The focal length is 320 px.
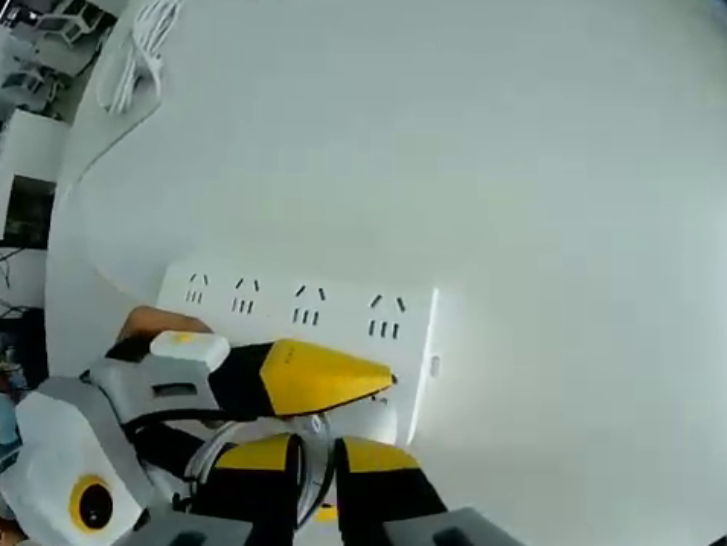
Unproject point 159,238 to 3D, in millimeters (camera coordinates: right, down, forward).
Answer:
(-190, -36, 259)

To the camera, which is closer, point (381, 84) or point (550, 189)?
point (550, 189)

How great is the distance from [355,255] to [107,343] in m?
0.31

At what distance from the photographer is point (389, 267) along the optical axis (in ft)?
0.65

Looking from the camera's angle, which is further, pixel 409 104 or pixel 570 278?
pixel 409 104

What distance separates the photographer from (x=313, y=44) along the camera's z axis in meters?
0.23

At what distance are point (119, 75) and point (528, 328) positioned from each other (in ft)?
1.69

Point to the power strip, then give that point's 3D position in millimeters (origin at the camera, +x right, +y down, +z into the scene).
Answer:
[304, 317], at (-34, 25, 179)

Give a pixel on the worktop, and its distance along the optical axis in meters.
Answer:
(517, 165), 0.179 meters

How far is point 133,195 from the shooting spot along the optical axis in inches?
10.98

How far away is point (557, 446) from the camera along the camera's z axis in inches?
6.14

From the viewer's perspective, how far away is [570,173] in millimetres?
169

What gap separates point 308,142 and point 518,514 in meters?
0.30

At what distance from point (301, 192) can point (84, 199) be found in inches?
14.40

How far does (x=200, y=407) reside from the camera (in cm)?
11.0

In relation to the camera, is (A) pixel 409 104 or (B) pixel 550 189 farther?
(A) pixel 409 104

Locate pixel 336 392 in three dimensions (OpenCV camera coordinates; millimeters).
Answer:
(-9, 41, 106)

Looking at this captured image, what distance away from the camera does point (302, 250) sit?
0.21 metres

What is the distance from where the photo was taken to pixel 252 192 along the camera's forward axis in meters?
0.23
